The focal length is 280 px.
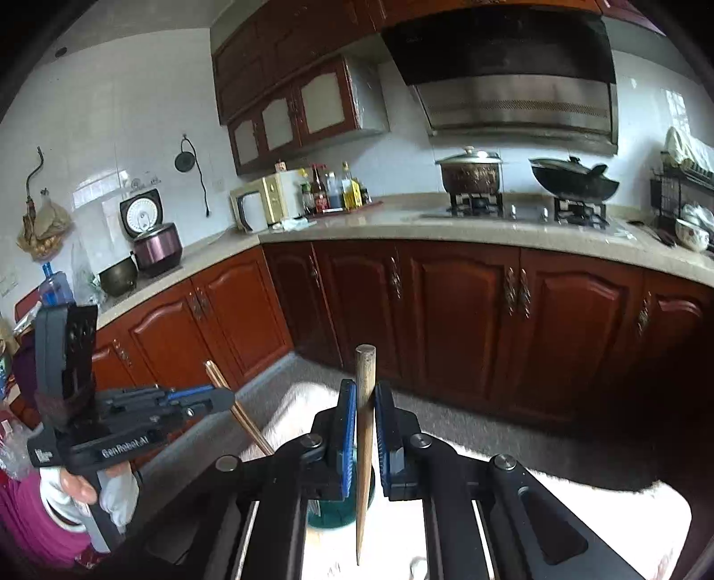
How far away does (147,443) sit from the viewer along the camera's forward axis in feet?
0.352

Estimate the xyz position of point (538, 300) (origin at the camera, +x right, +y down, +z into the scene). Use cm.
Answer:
(50.7, -3.8, 66.5)

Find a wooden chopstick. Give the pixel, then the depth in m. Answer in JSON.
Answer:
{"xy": [364, 446], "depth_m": 0.118}

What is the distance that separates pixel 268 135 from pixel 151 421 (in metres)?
1.655

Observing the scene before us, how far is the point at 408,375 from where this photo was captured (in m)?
1.148

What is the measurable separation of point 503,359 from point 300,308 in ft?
3.202

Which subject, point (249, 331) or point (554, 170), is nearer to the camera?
point (554, 170)

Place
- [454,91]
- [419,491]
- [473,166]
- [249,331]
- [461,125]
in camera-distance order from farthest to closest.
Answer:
[249,331] > [461,125] > [454,91] > [473,166] > [419,491]

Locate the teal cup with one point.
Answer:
(332, 510)

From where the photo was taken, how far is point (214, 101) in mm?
1266

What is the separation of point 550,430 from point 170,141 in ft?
8.241

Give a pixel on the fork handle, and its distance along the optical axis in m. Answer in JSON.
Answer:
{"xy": [236, 408], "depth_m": 0.202}

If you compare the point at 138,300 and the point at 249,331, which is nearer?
the point at 138,300

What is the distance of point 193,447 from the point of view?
111.1 cm

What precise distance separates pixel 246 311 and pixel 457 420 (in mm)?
1128

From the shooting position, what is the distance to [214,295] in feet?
3.814

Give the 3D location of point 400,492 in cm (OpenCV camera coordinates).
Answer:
(1.1, 5.1, 6.7)

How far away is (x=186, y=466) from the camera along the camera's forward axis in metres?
0.999

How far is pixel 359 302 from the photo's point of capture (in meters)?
1.106

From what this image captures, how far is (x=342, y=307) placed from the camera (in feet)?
3.878
